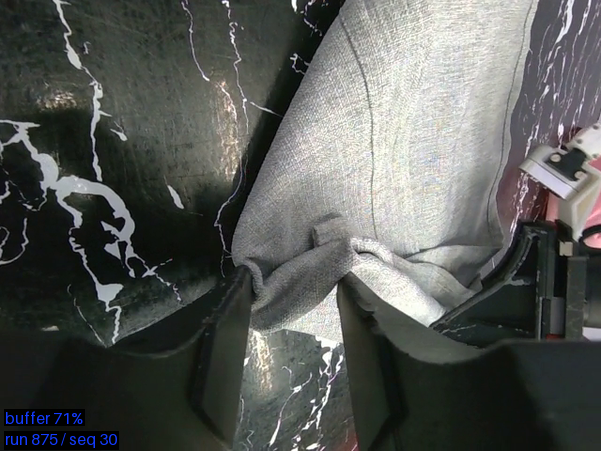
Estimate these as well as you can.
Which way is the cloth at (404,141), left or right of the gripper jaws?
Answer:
right
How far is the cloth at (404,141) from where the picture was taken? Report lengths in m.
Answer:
0.210
